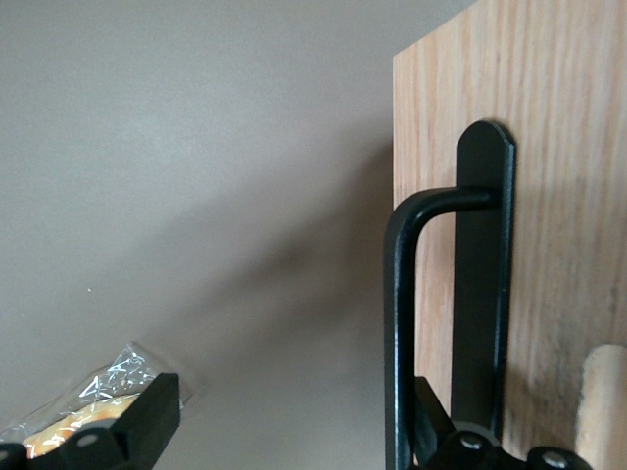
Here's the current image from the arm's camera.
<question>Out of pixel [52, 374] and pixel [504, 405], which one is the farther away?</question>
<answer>pixel [52, 374]</answer>
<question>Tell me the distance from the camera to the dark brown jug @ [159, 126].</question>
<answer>not in view</answer>
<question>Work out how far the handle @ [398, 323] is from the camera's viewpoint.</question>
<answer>around 4.7 inches</answer>
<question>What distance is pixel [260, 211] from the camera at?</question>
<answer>around 13.7 inches</answer>
